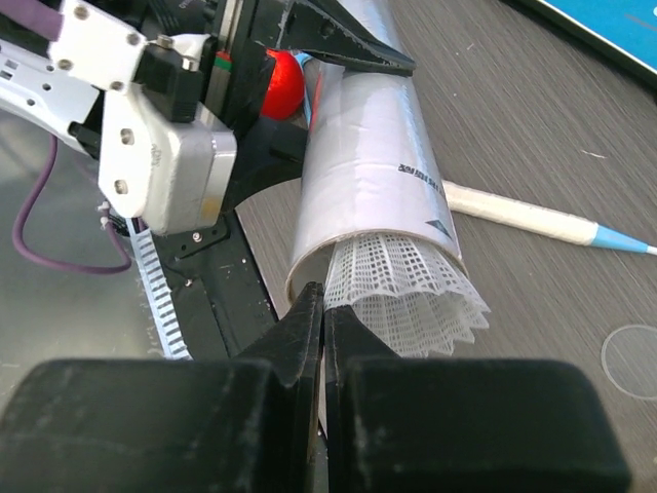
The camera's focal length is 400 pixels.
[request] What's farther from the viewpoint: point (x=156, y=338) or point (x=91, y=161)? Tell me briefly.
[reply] Point (x=91, y=161), I'd say.
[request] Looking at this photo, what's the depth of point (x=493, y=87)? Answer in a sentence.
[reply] Point (x=493, y=87) sits about 45.3 cm away.
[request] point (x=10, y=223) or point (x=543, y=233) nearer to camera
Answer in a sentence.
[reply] It looks like point (x=543, y=233) is nearer.
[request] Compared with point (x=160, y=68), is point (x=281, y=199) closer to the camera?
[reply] no
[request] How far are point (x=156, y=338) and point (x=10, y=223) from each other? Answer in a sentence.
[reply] That's roughly 27.2 cm.
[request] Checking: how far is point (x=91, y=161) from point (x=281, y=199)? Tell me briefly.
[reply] Just about 27.0 cm.
